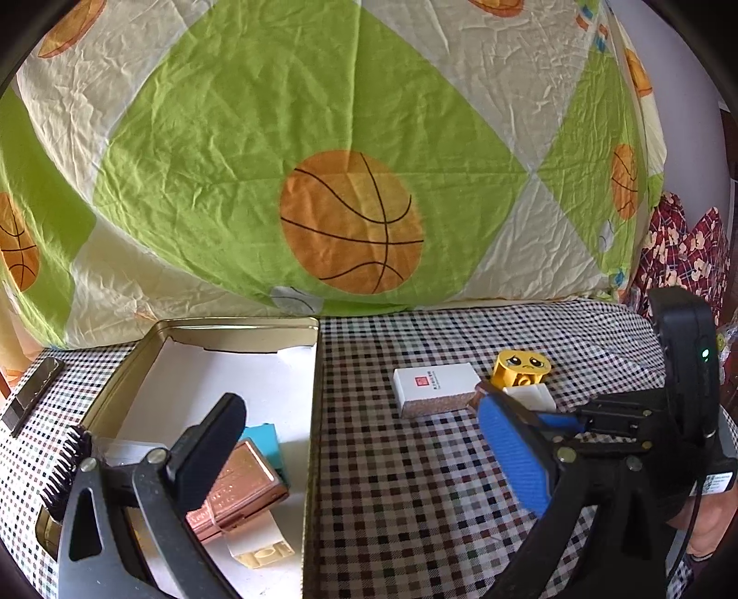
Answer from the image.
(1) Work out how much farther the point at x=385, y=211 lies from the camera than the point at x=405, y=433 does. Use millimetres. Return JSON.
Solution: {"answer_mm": 62}
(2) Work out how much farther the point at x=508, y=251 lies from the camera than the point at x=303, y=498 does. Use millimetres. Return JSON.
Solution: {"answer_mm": 183}
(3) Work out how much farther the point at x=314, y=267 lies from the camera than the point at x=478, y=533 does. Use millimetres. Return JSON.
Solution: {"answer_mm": 157}
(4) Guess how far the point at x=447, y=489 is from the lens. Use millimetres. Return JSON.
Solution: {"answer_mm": 171}
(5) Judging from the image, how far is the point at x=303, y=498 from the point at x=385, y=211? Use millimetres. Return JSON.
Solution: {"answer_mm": 272}
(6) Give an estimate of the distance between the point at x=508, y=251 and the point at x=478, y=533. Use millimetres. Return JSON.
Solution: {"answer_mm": 337}
